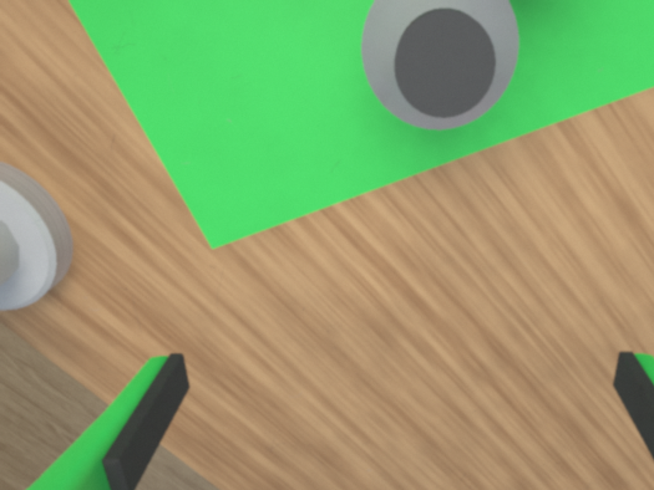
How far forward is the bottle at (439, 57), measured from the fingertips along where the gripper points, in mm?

100mm more.

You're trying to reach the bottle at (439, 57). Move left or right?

Pretty sure it's right.

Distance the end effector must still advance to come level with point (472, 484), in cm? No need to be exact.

Point (472, 484) is 25cm ahead.

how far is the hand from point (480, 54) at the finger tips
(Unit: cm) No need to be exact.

About 11cm from point (480, 54).

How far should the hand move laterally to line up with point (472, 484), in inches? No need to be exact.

From here, 2in to the right.

